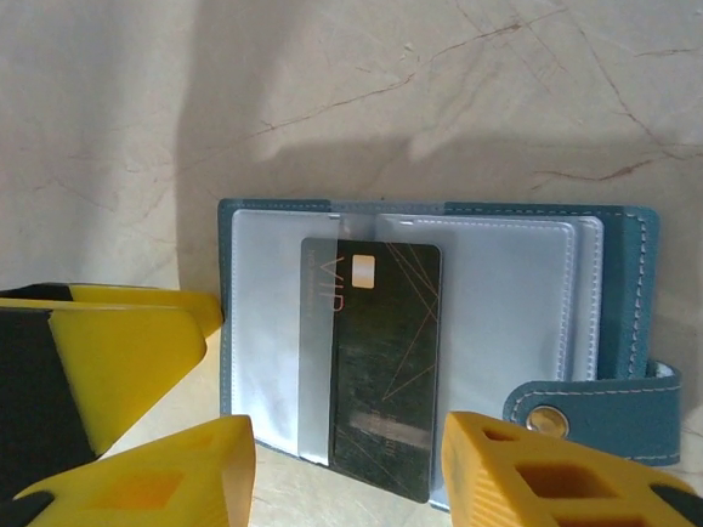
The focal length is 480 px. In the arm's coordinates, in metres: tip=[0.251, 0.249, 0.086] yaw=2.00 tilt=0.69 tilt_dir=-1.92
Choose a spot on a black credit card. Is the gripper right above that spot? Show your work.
Black credit card: pixel (387, 368)
Going straight down, the gripper lands at: (453, 370)
Error right in the image ≈ -0.021 m
Error up in the image ≈ -0.001 m
Image right, in the arm's axes = (cos(yaw), sin(yaw)) = (cos(2.00), sin(2.00)) = (-0.416, 0.909)
Image up, in the arm's axes = (-sin(yaw), cos(yaw)) = (-0.909, -0.416)
Move = error right · image right + error up · image up = -0.021 · (-0.416, 0.909) + (-0.001) · (-0.909, -0.416) = (0.010, -0.019) m
New position = tip + move = (0.251, 0.249) + (0.010, -0.019) = (0.261, 0.230) m
Distance to move = √(0.010² + (-0.019)²) = 0.021 m
Lined up (within 0.02 m)? 0.021 ≥ 0.02, so no
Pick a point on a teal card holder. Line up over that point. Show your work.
Teal card holder: pixel (630, 271)
Going straight down, the gripper lands at: (453, 370)
Error right in the image ≈ 0.049 m
Error up in the image ≈ 0.031 m
Image right, in the arm's axes = (cos(yaw), sin(yaw)) = (cos(2.00), sin(2.00)) = (-0.416, 0.909)
Image up, in the arm's axes = (-sin(yaw), cos(yaw)) = (-0.909, -0.416)
Move = error right · image right + error up · image up = 0.049 · (-0.416, 0.909) + 0.031 · (-0.909, -0.416) = (-0.049, 0.032) m
New position = tip + move = (0.251, 0.249) + (-0.049, 0.032) = (0.202, 0.281) m
Distance to move = √((-0.049)² + 0.032²) = 0.059 m
Lined up before moving (within 0.02 m)? 0.059 ≥ 0.02, so no
